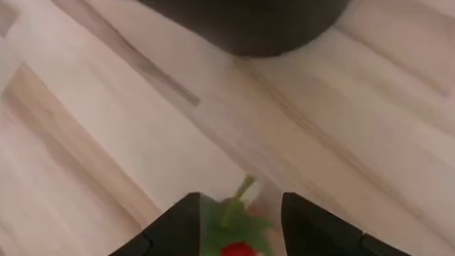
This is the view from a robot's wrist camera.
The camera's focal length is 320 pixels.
I need the distance between the fingertips and the strawberry at (234, 240). (Unit: cm) Return JSON. Answer: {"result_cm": 3.2}
For the fingers to point straight at the dark plant pot at (259, 12), how much horizontal and vertical travel is needed (cm)? Return JSON. Count left and up as positive. Answer: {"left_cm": -0.3, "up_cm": 6.1}
